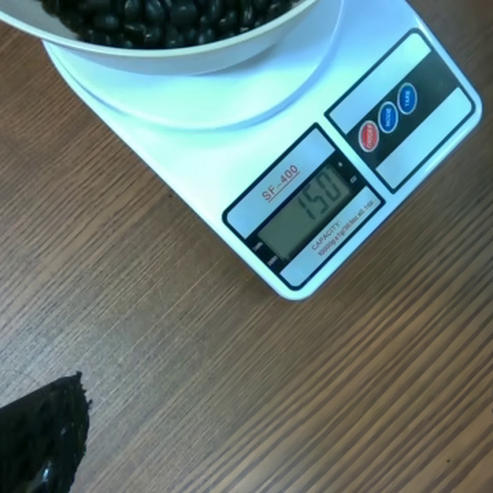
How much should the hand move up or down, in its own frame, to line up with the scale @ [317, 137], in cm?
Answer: up by 2.4
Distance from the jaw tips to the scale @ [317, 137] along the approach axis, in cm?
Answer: 15.4
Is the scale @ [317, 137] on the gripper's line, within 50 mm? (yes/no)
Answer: Yes.
